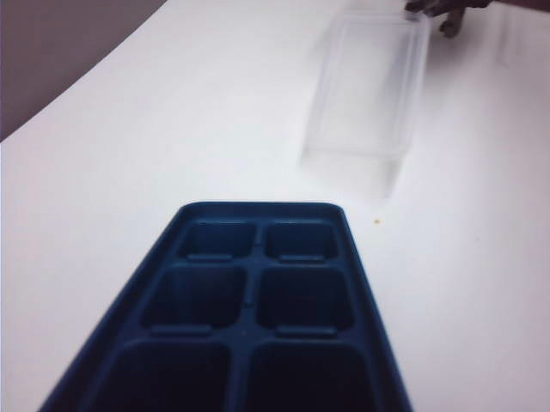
| 3D dist point (441, 27) to point (179, 142) | 0.267 m. |
| point (441, 27) depth beyond point (474, 192) | 0.106 m. |
| point (267, 114)/point (129, 263) farther from lens | Point (267, 114). |
| farther object (point (100, 263) | point (179, 142)) | Point (179, 142). |
| point (267, 114) to point (129, 263) dist | 0.155 m. |
| point (136, 82) depth (from camera) | 0.325 m. |
